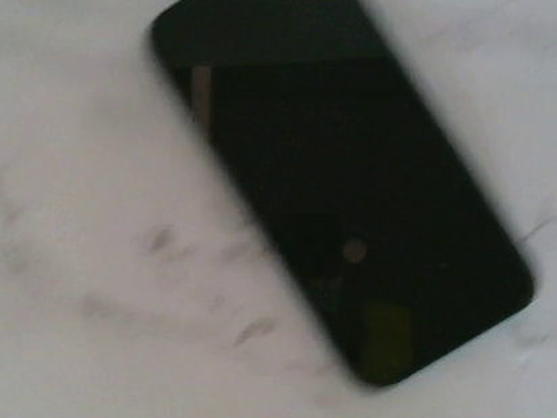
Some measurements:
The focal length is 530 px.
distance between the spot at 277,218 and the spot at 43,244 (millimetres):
84
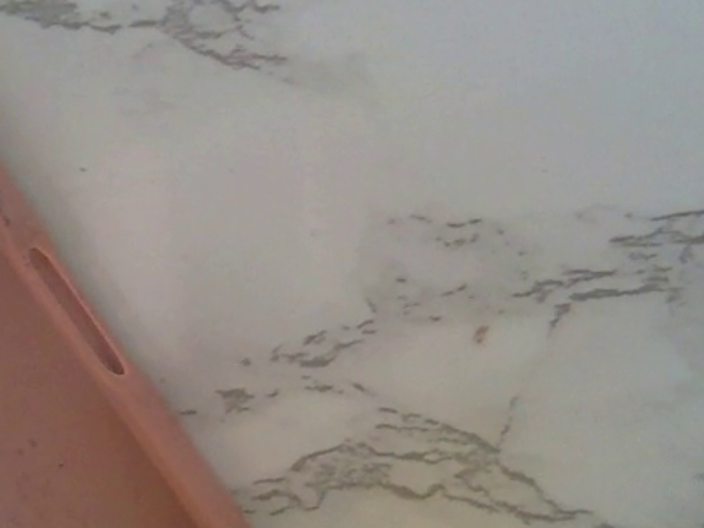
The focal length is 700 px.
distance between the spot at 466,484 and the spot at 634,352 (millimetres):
28
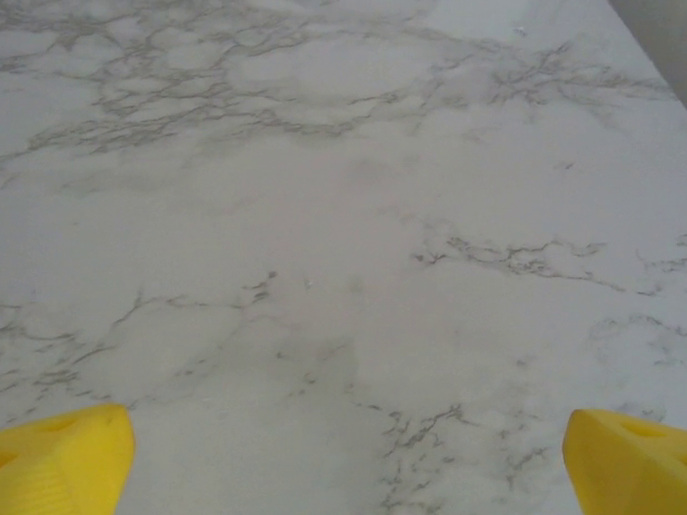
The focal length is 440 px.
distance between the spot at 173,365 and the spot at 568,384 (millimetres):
157
